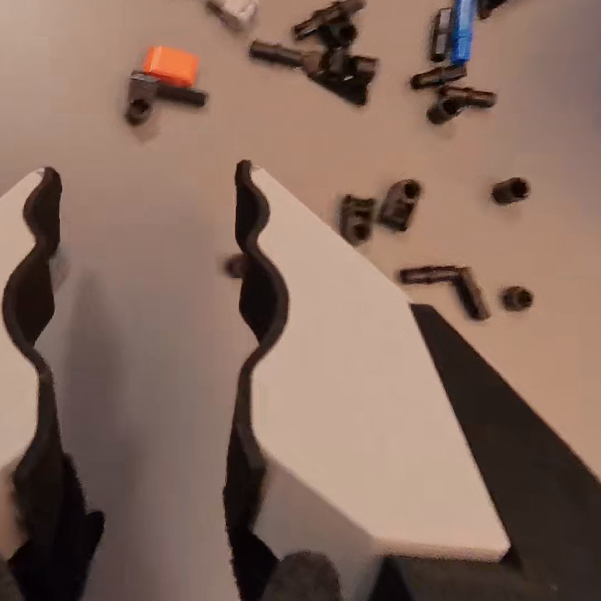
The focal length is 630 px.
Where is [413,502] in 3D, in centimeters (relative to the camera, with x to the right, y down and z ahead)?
(1.0, 2.1, 7.3)

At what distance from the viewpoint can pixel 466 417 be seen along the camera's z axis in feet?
0.278

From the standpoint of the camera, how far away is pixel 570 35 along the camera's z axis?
0.722 ft

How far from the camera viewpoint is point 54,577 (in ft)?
0.563

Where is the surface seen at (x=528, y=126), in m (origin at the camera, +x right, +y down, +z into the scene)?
(0.066, -0.056, 0.215)

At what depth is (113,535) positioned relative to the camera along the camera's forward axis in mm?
177

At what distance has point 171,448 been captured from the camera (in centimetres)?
18.3

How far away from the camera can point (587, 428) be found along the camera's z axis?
0.219 metres

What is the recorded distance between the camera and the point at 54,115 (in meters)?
0.172

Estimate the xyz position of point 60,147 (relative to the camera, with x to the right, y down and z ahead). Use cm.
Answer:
(-7.3, -4.6, 17.3)

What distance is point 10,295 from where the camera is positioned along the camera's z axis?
0.086 metres

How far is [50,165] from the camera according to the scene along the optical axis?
6.78 inches
